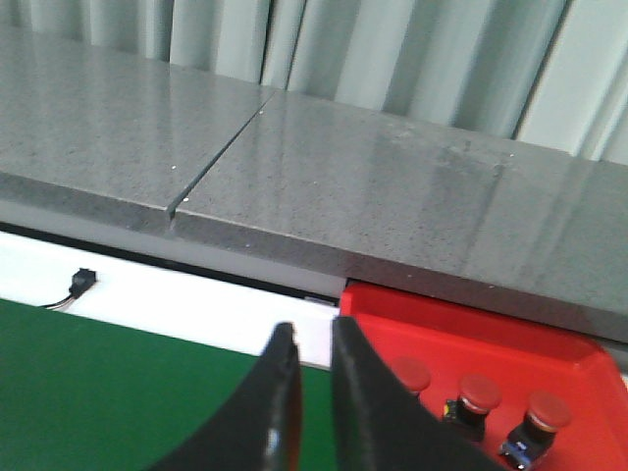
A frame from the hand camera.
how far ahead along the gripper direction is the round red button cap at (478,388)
262 millimeters.
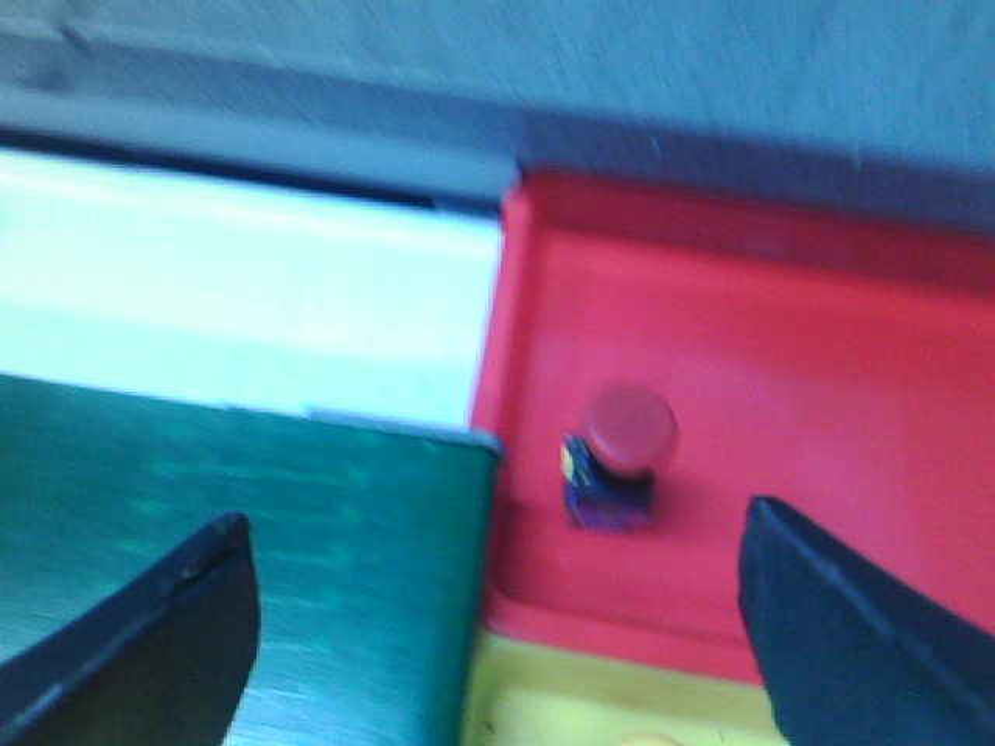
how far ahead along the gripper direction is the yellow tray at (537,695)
151 millimeters.
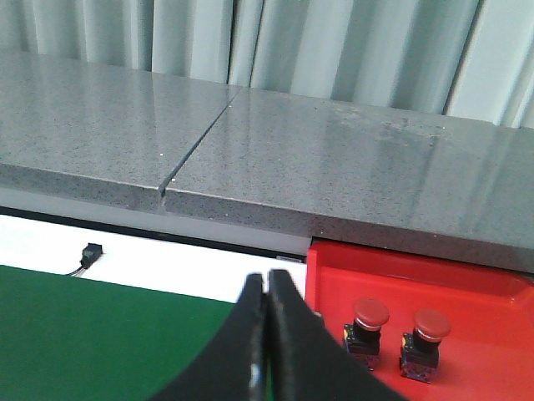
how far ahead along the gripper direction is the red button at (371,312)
272 millimeters.
